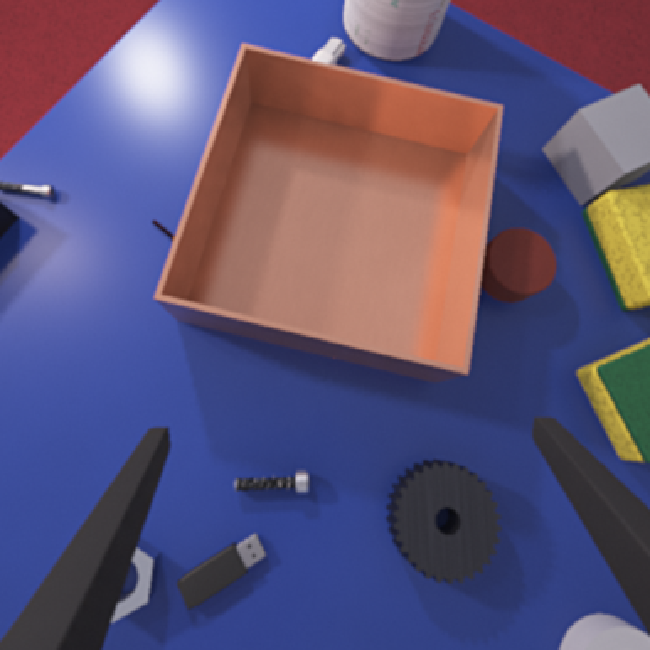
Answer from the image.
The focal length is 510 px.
side offset from the gripper to the gear: 6.9 cm right
the cylinder at (517, 265) sideways distance from gripper: 12.0 cm right
fingertip distance (the bin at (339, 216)): 23.1 cm
tool-frame up/down offset to the USB stick: 16.3 cm down
